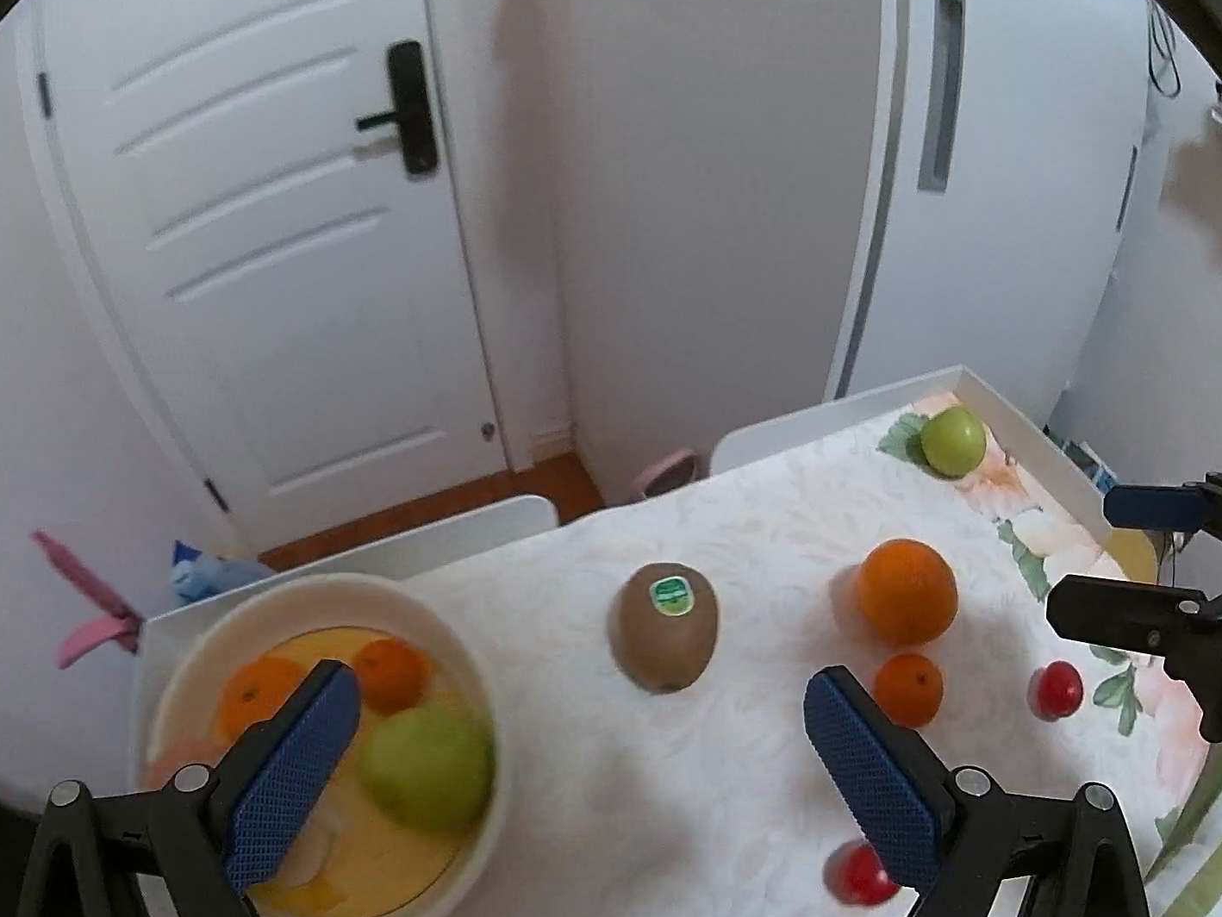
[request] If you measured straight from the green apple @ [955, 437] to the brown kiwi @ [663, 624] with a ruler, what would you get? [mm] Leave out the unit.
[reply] 254
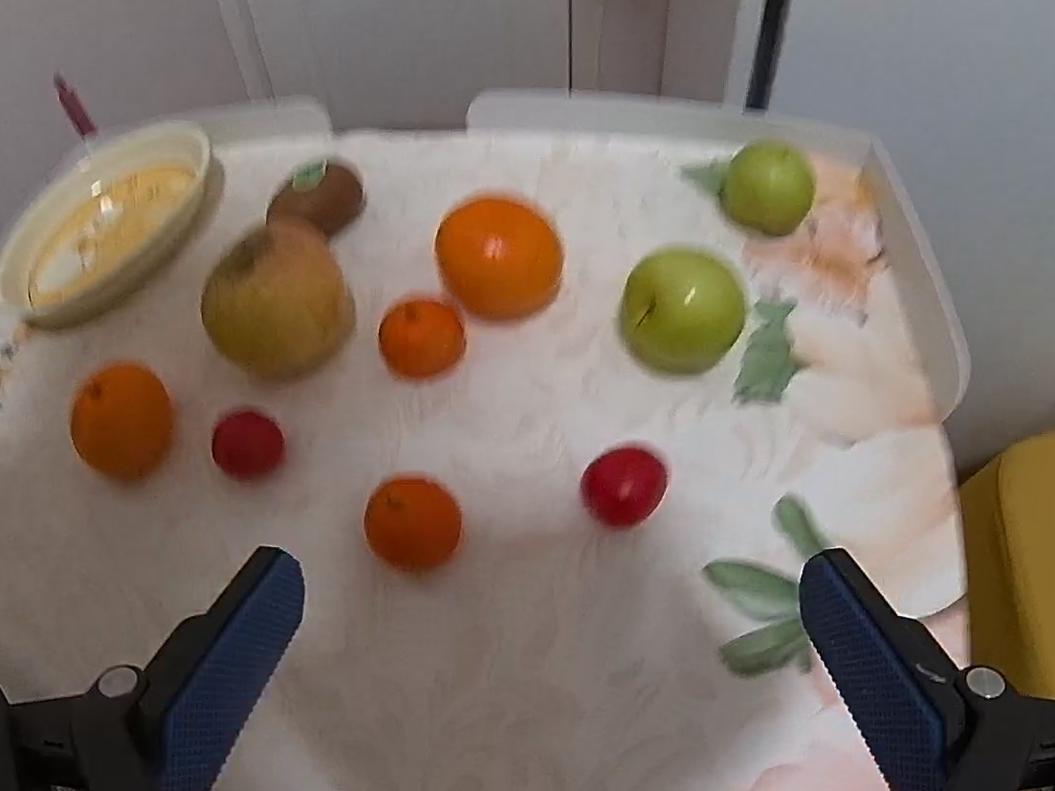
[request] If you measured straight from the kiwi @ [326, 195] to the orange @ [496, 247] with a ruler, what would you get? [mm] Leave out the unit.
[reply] 121
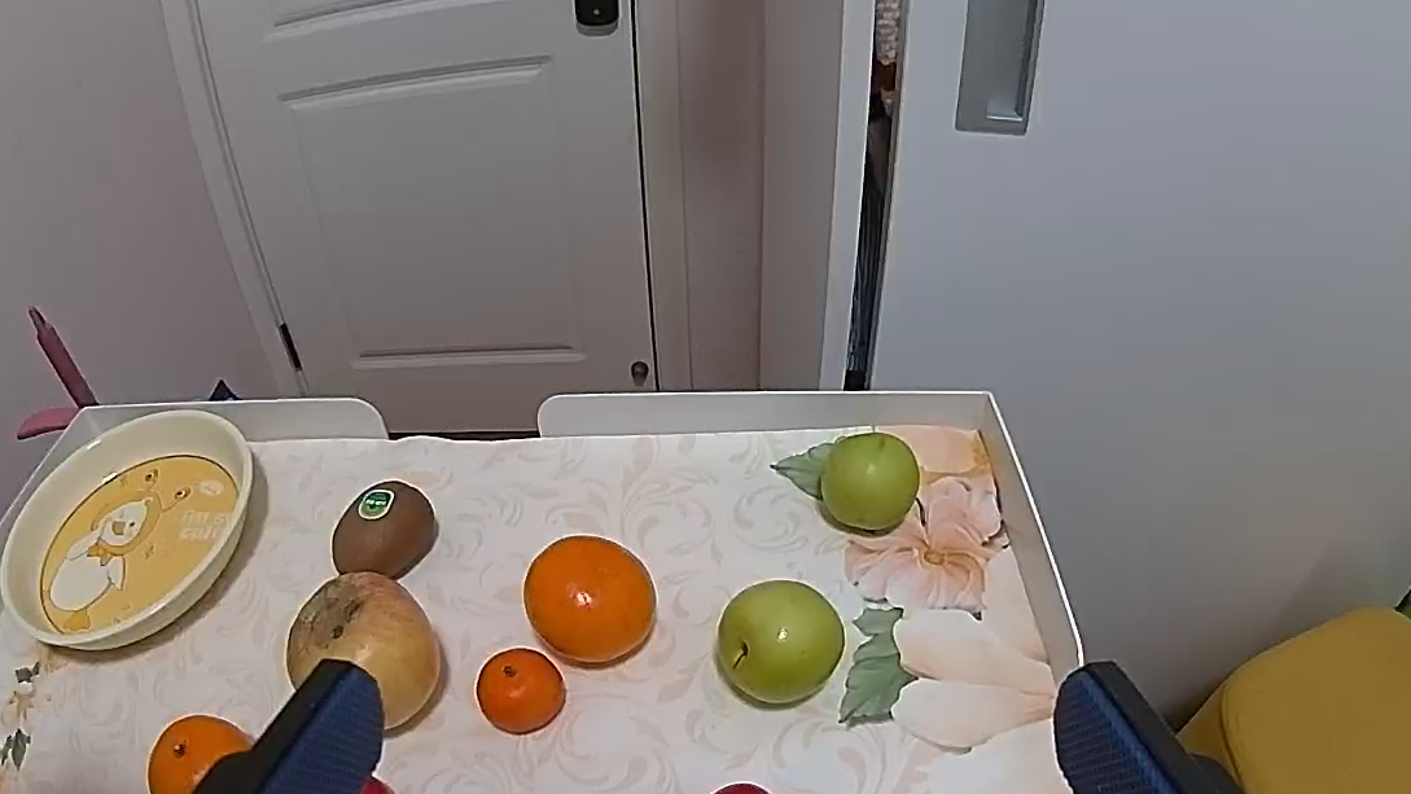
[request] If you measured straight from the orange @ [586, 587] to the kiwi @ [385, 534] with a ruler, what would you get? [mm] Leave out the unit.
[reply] 121
